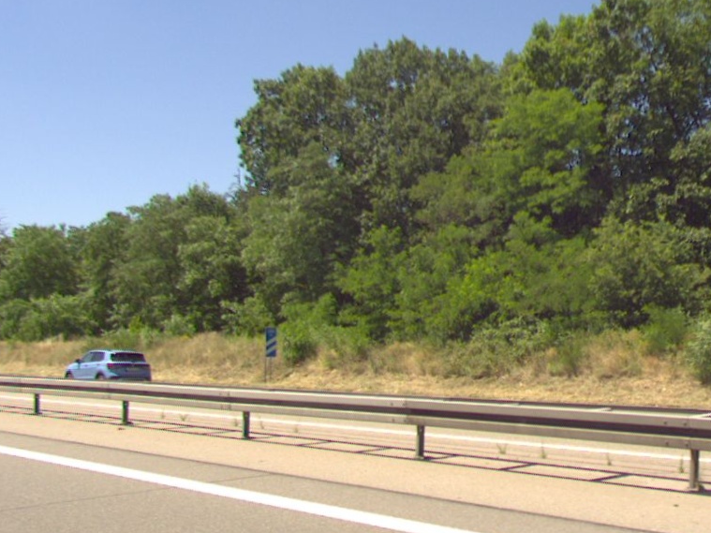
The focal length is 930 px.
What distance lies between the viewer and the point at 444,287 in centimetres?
4473

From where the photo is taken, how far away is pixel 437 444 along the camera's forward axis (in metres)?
13.9

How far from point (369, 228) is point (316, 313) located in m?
7.87

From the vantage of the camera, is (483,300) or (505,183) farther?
(505,183)

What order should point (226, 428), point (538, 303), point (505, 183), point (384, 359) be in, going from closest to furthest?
point (226, 428), point (538, 303), point (384, 359), point (505, 183)

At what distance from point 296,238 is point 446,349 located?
77.0 feet

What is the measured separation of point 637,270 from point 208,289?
148 feet

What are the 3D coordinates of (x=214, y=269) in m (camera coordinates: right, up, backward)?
(-10.55, -0.30, -75.77)

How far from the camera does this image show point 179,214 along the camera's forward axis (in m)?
82.9

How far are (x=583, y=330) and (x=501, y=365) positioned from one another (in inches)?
146

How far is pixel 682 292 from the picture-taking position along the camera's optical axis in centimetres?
3813

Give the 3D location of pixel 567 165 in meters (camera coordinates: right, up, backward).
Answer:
(11.41, 5.35, -49.71)

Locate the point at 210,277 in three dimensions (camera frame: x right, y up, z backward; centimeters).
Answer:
(-1146, -101, -7943)

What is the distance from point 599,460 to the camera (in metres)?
11.4

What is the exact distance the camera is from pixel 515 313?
40.2m

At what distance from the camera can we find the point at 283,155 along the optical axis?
70644mm

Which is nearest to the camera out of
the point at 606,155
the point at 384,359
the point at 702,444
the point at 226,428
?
the point at 702,444

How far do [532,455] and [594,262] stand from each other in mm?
26676

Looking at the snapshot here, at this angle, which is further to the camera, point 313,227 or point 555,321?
point 313,227

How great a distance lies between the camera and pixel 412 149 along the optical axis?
58885 mm

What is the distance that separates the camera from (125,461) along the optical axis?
1204cm

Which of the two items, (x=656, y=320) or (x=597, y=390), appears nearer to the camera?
(x=597, y=390)

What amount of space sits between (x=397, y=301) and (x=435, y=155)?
14828 millimetres
